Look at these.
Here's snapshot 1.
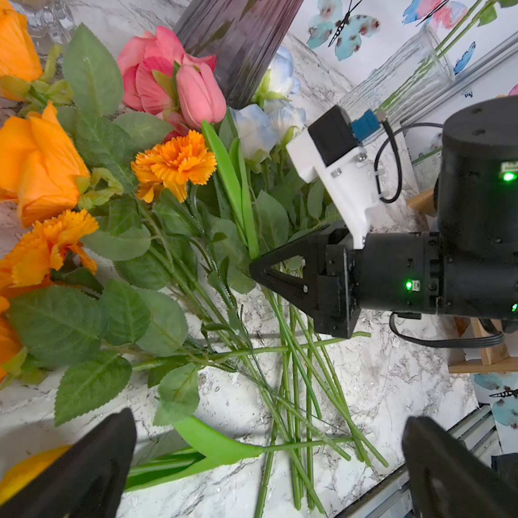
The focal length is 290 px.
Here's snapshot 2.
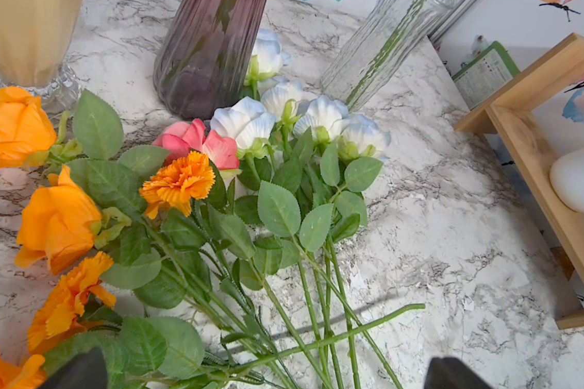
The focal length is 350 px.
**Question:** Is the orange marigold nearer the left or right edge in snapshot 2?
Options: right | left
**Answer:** left

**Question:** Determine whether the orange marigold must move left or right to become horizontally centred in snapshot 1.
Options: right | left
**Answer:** right

